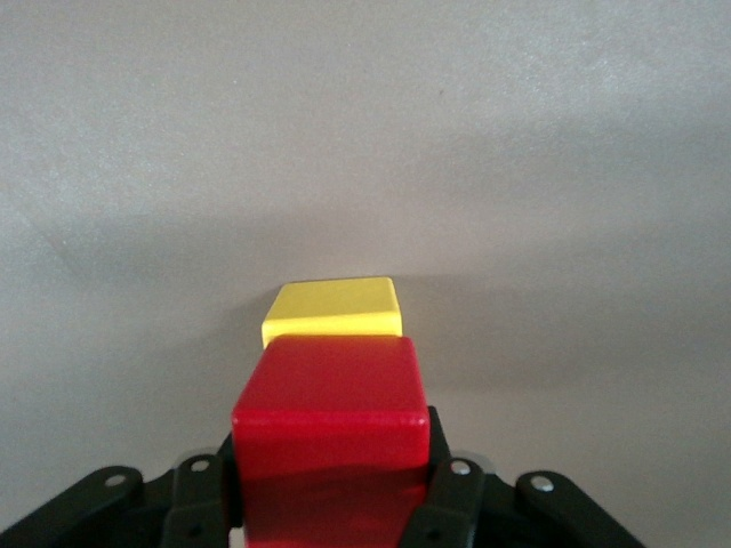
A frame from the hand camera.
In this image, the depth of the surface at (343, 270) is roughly twenty-one centimetres.
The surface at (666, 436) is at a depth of twenty-three centimetres.
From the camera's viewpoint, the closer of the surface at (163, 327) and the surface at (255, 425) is the surface at (255, 425).
